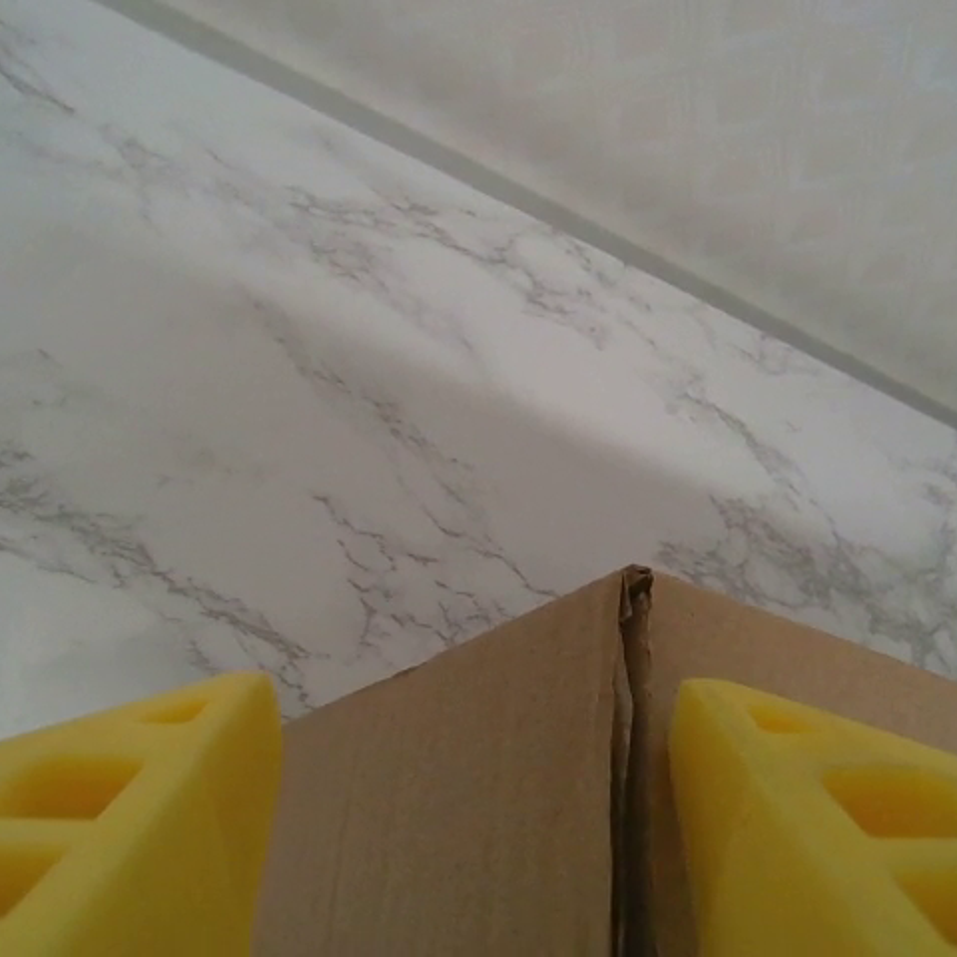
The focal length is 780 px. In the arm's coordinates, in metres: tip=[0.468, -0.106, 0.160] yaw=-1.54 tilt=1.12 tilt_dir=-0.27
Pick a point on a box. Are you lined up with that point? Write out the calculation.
Box: at (433, 798)
Spot straight below the gripper: (188, 820)
Offset right in the image ≈ 0.010 m
Offset up in the image ≈ -0.005 m, after correcting for the viewing angle (in raw pixels, the point is above the landing spot)
Image right, in the arm's axes = (cos(yaw), sin(yaw)) = (cos(-1.54), sin(-1.54)) = (0.031, -1.000)
Image up, in the arm's axes = (-sin(yaw), cos(yaw)) = (1.000, 0.031)
Move = offset right · image right + offset up · image up = 0.010 · (0.031, -1.000) + (-0.005) · (1.000, 0.031) = (-0.005, -0.010) m
Goal = tip + move = (0.468, -0.106) + (-0.005, -0.010) = (0.463, -0.116) m
Distance to move = √((-0.005)² + (-0.010)²) = 0.011 m
Lined up (within 0.02 m)? 0.011 < 0.02, so yes
